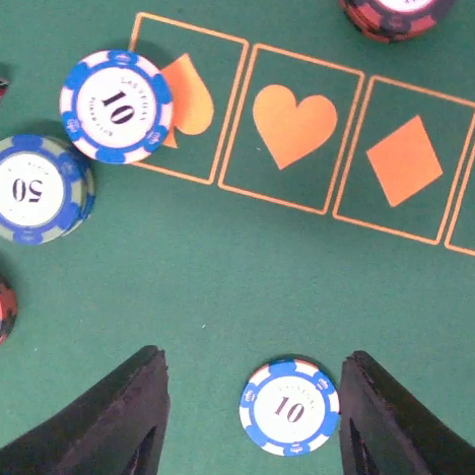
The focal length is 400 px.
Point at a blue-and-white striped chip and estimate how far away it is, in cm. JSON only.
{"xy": [116, 105], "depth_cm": 14.0}
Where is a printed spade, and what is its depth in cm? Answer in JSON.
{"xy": [193, 98], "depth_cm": 15.0}
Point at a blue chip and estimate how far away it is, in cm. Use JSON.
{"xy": [27, 183], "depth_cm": 14.3}
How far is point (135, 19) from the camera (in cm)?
14.7
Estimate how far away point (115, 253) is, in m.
0.156
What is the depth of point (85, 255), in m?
0.156
